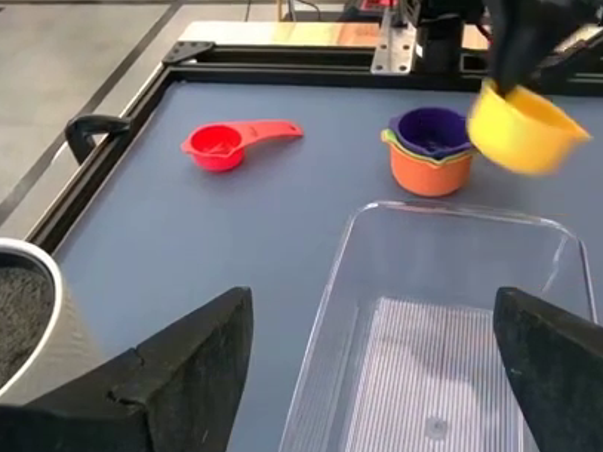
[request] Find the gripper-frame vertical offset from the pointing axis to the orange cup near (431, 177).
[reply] Down: 2.2in
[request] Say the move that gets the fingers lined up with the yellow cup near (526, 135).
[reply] Right: 4.3in; up: 0.2in
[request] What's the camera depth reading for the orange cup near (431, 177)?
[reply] Approximately 17.7in
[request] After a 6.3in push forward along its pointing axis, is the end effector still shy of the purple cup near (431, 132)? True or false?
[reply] True
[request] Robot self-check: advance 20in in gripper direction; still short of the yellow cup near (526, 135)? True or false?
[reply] False
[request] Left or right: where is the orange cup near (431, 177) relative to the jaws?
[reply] Right
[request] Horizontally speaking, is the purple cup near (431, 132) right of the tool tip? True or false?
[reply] True
